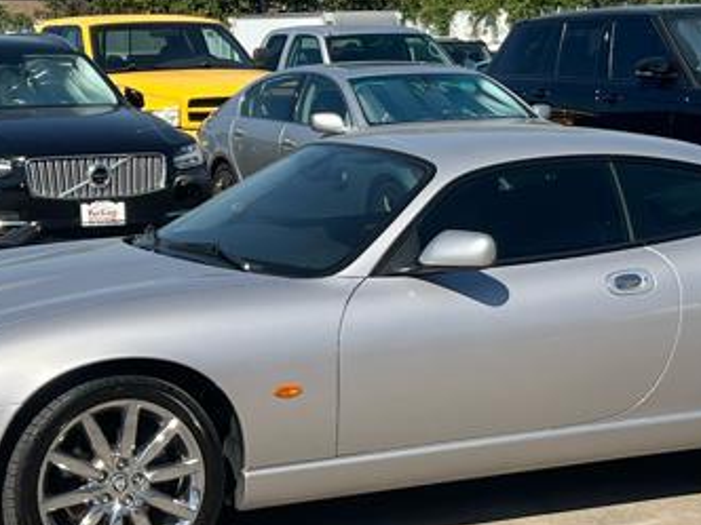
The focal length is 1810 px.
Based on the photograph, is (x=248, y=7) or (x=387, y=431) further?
(x=248, y=7)

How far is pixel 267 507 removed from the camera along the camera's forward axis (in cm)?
602

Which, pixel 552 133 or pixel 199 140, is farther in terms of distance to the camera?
pixel 199 140

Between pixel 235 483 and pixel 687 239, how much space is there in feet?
6.31

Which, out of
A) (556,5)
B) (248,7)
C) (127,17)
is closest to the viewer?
(127,17)

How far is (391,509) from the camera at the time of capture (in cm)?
659

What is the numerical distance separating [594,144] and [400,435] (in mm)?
1454

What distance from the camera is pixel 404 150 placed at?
21.8 feet

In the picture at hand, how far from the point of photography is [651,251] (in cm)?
647

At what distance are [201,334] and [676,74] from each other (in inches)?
357

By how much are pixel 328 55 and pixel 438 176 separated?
13479 millimetres

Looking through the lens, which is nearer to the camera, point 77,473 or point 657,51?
point 77,473

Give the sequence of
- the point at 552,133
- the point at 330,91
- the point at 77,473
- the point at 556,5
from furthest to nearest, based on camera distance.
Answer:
the point at 556,5
the point at 330,91
the point at 552,133
the point at 77,473

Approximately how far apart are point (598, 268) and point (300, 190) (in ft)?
3.84

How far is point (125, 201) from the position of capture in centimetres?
1177

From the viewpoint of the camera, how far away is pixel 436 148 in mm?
6606

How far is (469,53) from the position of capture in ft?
101

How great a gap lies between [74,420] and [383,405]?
1.03m

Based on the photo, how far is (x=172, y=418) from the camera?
5.68 m

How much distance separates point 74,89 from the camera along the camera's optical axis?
13.1 meters

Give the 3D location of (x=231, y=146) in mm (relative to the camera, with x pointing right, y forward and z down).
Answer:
(-983, 14942, -956)

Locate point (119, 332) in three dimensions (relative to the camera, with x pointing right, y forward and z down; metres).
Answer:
(-0.72, 5.63, 0.22)

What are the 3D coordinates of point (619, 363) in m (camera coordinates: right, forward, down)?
(0.94, 6.30, 0.35)
